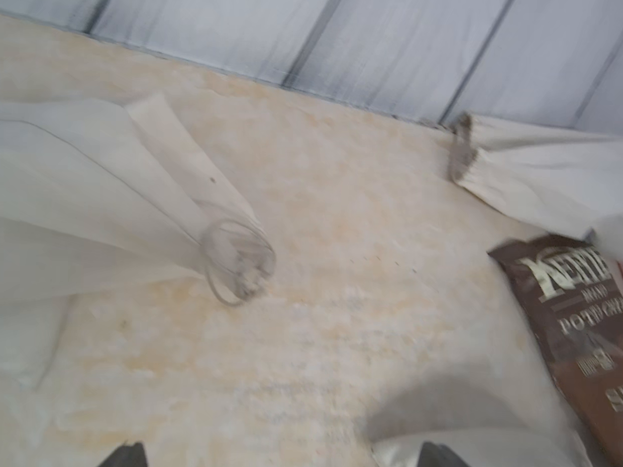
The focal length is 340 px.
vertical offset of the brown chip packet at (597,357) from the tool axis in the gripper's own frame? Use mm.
The up/down offset of the brown chip packet at (597,357) from the tool axis, in the gripper's frame, is 157 millimetres down.
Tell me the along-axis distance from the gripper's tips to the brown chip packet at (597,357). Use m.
The brown chip packet at (597,357) is 0.217 metres ahead.
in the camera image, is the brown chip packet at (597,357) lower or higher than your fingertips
In the camera image, the brown chip packet at (597,357) appears higher than the fingertips.
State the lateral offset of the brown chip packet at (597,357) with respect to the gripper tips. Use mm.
It's 348 millimetres to the right.
